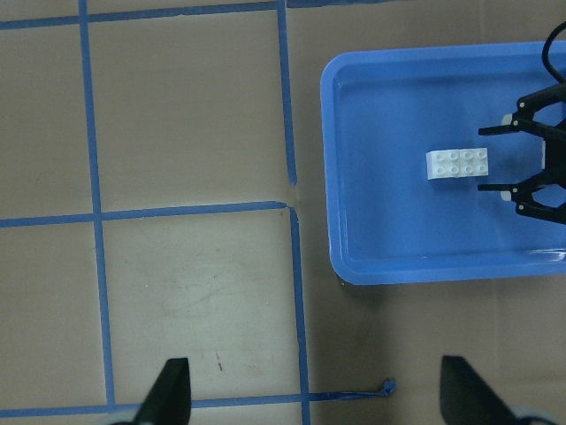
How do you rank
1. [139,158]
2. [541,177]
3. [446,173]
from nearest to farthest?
[541,177] → [446,173] → [139,158]

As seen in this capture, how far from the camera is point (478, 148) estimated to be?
1.553 feet

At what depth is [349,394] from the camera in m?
0.506

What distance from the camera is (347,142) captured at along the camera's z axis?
0.496 meters

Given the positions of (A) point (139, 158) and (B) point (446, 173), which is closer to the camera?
(B) point (446, 173)

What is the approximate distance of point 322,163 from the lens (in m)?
0.502

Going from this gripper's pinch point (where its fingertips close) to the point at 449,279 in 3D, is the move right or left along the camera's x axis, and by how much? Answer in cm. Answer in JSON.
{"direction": "right", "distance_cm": 17.5}

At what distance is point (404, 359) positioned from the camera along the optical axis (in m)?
0.505

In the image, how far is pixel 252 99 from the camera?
50.2 centimetres

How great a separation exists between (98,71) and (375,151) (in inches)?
13.97

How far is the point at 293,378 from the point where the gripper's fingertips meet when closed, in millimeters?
378

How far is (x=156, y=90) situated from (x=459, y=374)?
47.7 cm

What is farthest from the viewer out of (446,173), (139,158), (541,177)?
(139,158)

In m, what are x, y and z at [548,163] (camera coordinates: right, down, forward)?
(0.261, -0.048, 0.406)

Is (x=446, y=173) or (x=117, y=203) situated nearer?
(x=446, y=173)

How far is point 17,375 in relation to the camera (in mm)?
514

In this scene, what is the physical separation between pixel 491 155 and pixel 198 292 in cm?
39.5

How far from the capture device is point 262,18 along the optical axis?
0.500 m

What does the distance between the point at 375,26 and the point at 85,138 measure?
1.255 ft

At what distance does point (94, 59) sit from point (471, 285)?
21.34 inches

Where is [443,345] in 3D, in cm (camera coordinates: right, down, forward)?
(19.3, 16.5, 50.4)

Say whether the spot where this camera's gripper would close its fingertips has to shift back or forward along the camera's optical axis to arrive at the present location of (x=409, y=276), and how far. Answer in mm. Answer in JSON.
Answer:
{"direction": "forward", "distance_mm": 311}

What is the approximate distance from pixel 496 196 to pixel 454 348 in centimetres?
19.4

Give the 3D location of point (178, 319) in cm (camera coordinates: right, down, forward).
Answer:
(-13.5, 13.4, 51.0)

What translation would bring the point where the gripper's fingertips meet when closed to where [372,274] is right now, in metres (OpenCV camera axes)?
(0.087, 0.013, 0.311)

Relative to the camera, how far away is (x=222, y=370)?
0.510 m
